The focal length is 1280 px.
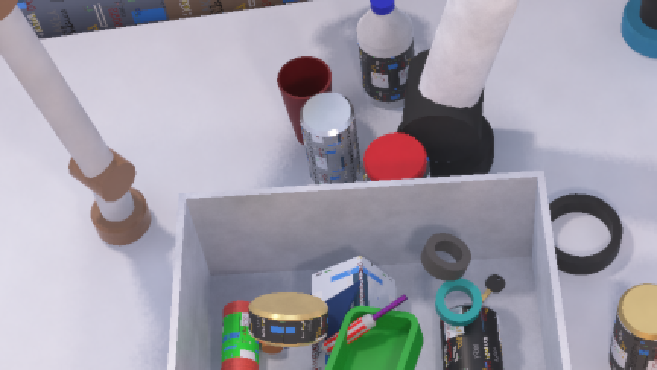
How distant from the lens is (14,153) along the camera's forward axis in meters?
1.687

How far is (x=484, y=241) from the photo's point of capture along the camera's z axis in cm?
149.4

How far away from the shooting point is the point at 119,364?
1.497 meters

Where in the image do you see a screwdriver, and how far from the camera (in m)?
(361, 325), 1.349 m

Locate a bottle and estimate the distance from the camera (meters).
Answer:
(238, 357), 1.438 meters

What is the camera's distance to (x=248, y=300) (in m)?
1.526

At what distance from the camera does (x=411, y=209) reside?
1436 millimetres
